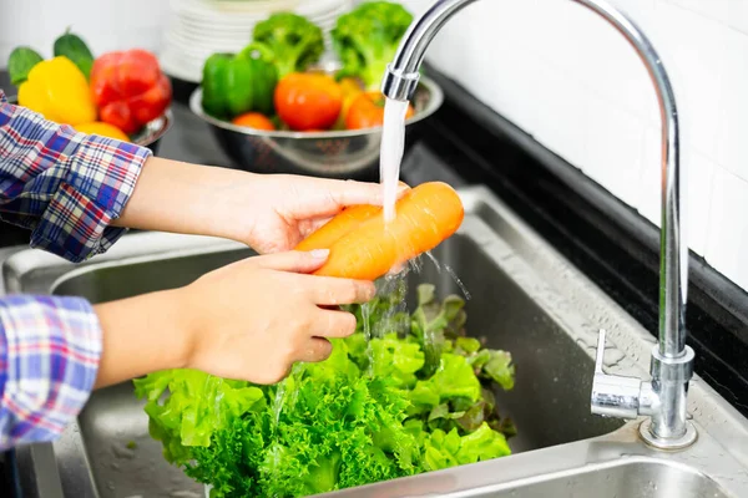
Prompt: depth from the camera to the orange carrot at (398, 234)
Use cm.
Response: 138 cm, roughly.

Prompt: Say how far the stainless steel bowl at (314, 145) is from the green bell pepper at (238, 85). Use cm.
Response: Looks like 13 cm.

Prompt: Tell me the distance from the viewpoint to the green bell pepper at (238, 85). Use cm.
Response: 175 cm from the camera.

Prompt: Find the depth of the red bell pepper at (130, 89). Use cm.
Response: That's 174 cm.

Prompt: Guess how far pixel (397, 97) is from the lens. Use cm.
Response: 123 cm.

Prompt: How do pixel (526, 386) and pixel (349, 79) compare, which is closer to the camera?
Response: Pixel (526, 386) is closer to the camera.

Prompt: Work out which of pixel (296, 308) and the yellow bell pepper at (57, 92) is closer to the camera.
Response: Closer: pixel (296, 308)

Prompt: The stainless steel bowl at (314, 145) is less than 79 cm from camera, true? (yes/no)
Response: No

